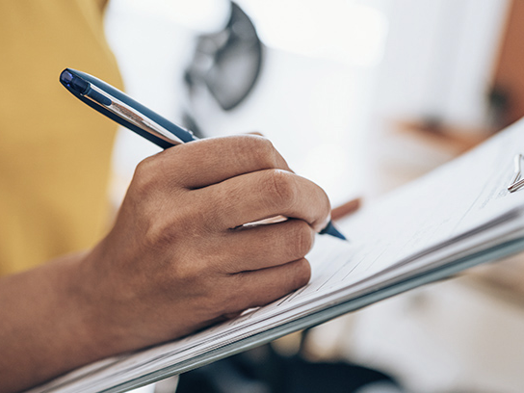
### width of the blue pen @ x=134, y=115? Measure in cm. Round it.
Looks like 1 centimeter.

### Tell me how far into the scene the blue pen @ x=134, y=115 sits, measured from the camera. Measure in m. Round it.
Approximately 0.23 meters.

